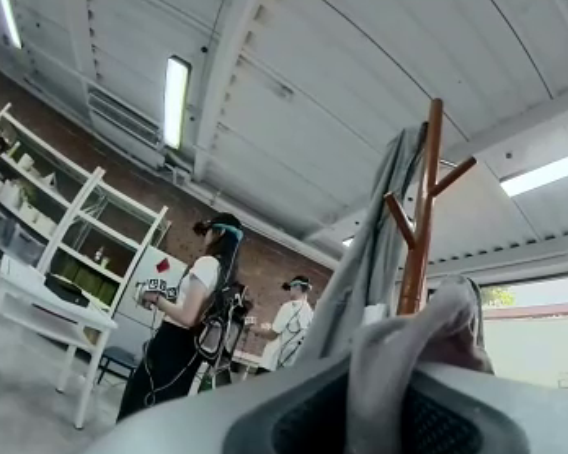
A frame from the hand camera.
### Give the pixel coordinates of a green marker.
not in the image

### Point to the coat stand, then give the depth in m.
(423, 216), 0.34 meters

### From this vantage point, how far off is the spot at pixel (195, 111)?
2.81 meters

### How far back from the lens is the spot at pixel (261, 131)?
2.62 meters

